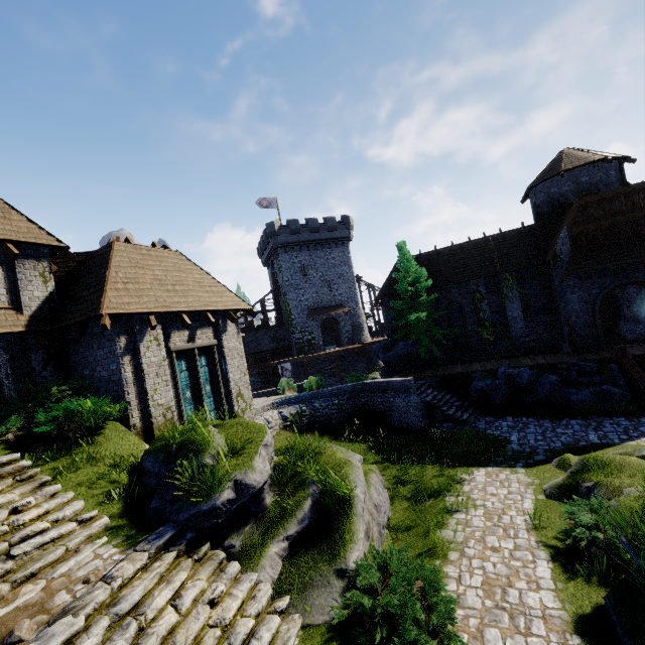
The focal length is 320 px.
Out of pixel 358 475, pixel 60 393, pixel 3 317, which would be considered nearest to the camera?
pixel 358 475

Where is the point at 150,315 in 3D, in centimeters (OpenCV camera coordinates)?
(-596, -23, 1118)

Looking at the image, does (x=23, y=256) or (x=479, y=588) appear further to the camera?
(x=23, y=256)

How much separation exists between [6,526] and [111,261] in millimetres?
8315

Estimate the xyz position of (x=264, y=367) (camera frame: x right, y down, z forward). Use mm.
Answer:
(-6794, 5258, 37812)

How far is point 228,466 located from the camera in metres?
7.54

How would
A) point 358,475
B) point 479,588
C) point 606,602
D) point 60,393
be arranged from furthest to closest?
point 60,393, point 358,475, point 479,588, point 606,602

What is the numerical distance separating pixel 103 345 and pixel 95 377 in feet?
4.20

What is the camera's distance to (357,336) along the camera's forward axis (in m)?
42.8

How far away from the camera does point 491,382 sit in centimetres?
1808

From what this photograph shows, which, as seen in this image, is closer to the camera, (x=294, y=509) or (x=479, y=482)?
(x=294, y=509)

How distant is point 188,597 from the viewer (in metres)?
5.57

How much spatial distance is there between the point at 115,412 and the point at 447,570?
9.67 m

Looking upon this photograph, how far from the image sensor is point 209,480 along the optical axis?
721 cm

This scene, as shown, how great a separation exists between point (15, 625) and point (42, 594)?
0.71 meters

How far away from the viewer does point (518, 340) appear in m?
23.3

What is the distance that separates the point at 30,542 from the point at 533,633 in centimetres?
904

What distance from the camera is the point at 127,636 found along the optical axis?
15.5 ft

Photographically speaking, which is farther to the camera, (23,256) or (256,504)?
(23,256)

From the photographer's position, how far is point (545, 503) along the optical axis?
30.1 ft

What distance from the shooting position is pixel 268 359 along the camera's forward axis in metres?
38.0

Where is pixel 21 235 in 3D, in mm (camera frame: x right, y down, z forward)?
(-10137, -2938, 10867)

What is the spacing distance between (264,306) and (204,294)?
29.2 meters
